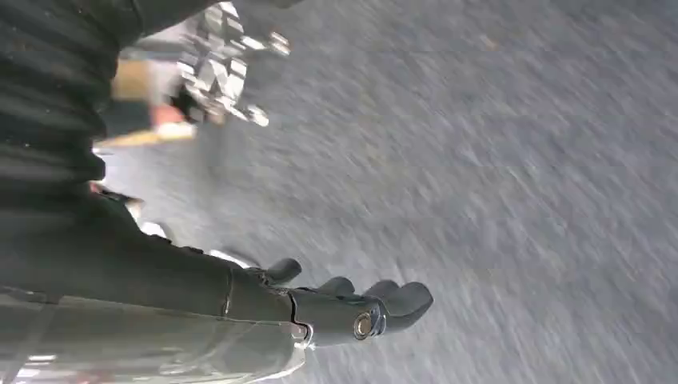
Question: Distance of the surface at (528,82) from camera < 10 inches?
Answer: Nope

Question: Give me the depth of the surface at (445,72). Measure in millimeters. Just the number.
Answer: 631

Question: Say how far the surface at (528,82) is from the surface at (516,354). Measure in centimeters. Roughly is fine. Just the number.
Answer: 49

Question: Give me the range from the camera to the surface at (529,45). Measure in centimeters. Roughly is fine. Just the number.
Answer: 53

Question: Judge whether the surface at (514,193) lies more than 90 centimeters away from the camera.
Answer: Nope

